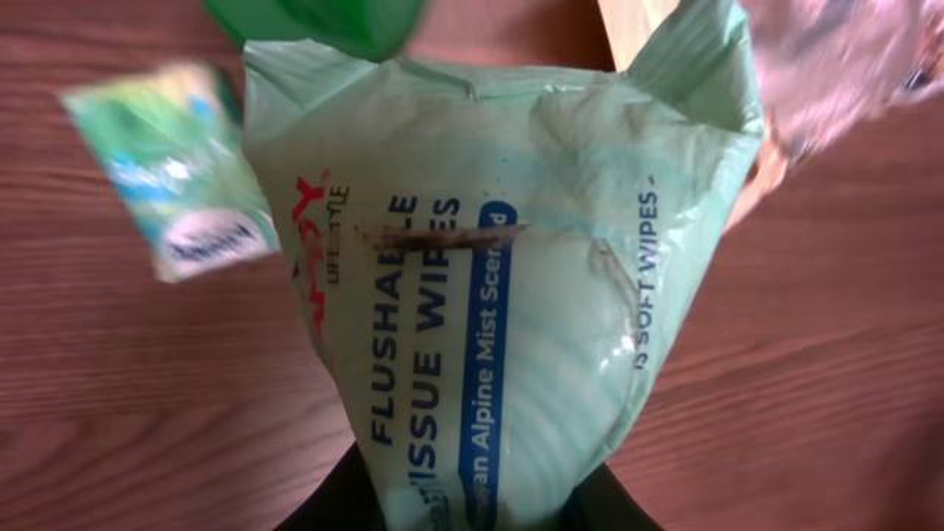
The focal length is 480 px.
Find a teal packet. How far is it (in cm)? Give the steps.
Position in the image: (155, 117)
Opposite edges: (140, 76), (202, 271)
Apparent size = sqrt((202 - 140)^2 + (271 - 76)^2) = 205 px
True size: about 7.3 cm
Distance = focal length * true size / apparent size = 480 * 7.3 / 205 = 17.1 cm
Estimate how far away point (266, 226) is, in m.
0.19
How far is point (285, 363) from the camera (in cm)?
23.0
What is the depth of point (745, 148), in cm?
7.2
